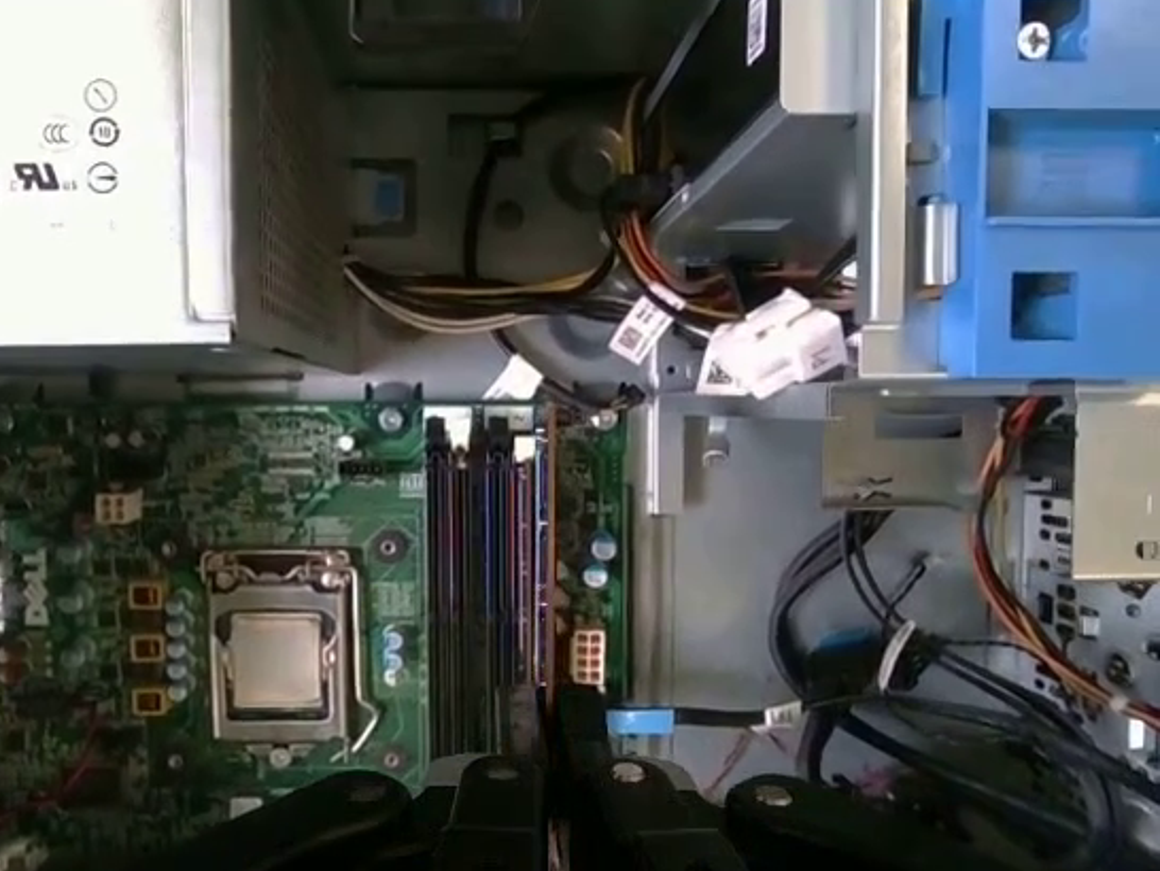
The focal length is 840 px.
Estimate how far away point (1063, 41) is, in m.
0.13
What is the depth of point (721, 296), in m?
0.27
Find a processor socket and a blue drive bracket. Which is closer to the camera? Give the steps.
Processor socket: pixel (283, 606), depth ~ 28.4 cm
Blue drive bracket: pixel (1035, 98), depth ~ 12.9 cm
Comparison: 12.9 < 28.4
Closer: blue drive bracket
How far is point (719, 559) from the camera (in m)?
0.31
